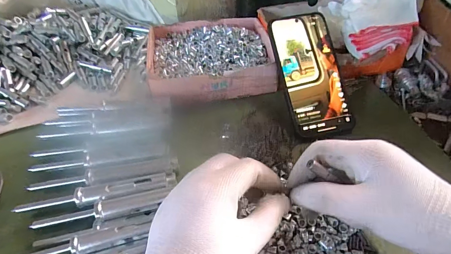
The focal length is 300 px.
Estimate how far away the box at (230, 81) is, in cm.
43.5
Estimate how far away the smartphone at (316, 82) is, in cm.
37.4
